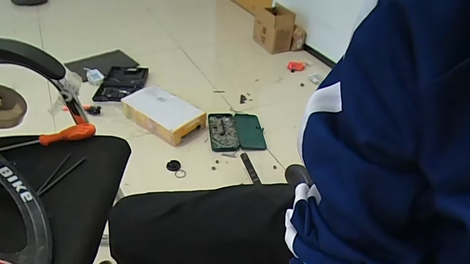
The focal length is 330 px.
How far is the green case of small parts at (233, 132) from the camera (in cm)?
147.3
